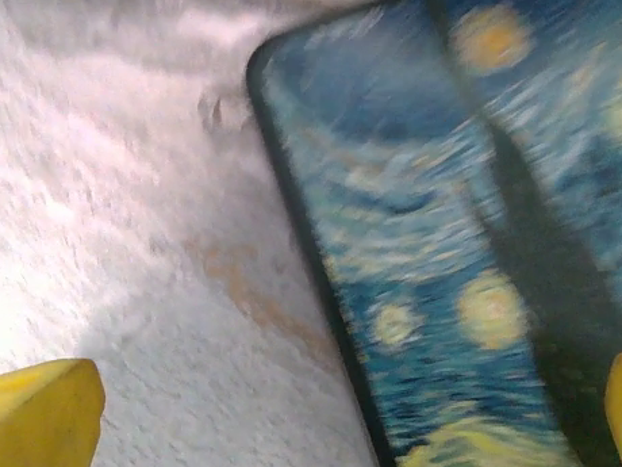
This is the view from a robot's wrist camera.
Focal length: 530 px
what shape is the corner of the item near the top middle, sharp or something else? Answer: Rounded corner
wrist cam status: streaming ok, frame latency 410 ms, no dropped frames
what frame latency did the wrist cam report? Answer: The wrist cam reported a frame latency of 410 ms.
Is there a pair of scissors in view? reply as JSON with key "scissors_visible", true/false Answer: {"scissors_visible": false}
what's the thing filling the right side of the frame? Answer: Flat item with a swirly night-sky painting
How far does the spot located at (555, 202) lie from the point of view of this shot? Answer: 4.7 inches
